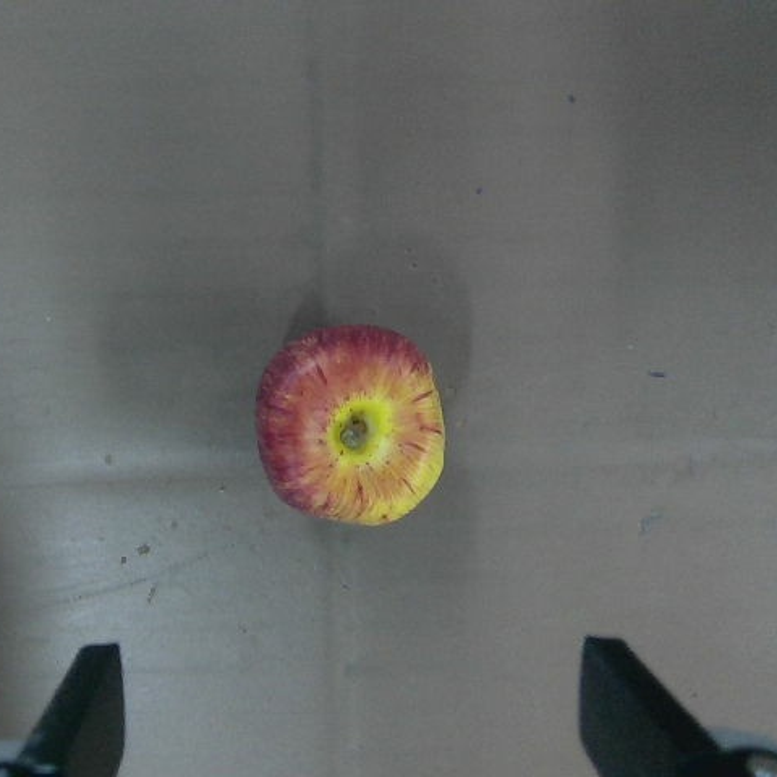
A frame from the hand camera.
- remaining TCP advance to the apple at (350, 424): 86 mm
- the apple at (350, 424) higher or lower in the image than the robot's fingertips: higher
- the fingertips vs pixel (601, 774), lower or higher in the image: higher
